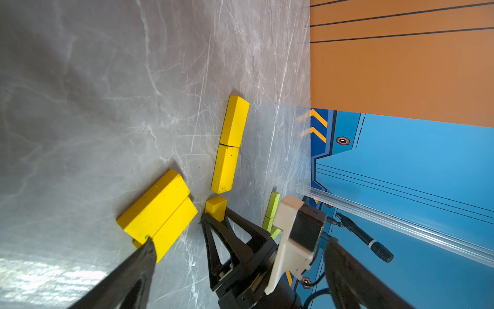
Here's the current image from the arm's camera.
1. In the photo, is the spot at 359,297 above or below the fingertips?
below
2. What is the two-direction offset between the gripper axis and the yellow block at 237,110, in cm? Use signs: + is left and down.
[+0.5, -3.3]
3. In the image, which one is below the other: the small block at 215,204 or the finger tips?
the finger tips
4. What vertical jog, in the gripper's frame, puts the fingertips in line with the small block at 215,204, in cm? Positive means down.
+7.4
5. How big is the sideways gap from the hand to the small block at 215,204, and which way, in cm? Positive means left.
+3.5
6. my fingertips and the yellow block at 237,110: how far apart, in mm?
162
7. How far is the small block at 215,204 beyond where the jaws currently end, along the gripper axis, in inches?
4.5
